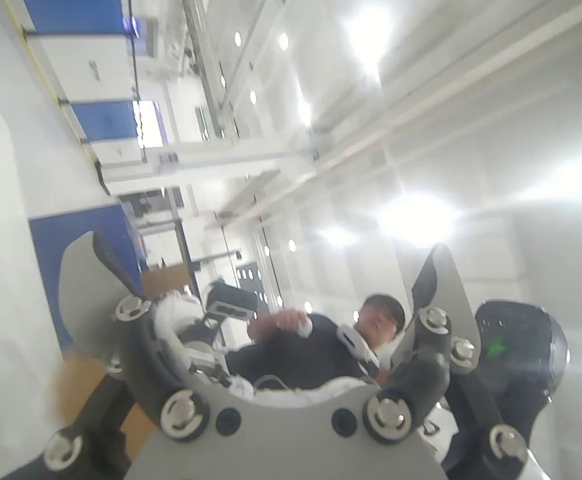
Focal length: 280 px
* **far object the surface at (297, 130) vs the surface at (73, 120):** the surface at (297, 130)
* **the surface at (91, 319) depth (from camera):** 0.08 m
* **the surface at (447, 141) depth estimate:** 4.41 m
* **relative depth the surface at (251, 85) wrt the surface at (302, 80):** 0.90 m
* **the surface at (202, 359) camera range:** 0.36 m
